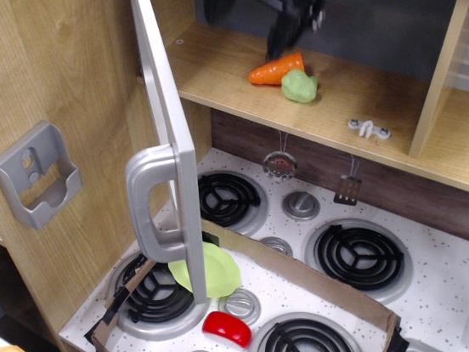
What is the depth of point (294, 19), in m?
0.341
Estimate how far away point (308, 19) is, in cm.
34.5
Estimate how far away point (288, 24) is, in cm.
34.6
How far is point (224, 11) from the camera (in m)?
0.403
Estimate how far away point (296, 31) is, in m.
0.355
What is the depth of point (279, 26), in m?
0.353
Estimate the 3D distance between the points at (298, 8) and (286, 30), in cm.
1.6
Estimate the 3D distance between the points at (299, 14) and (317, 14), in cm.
1.4
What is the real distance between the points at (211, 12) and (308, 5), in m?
0.079
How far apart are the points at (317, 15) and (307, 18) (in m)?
0.006
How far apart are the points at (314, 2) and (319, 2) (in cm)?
0.3
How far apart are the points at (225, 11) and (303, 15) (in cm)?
7.9
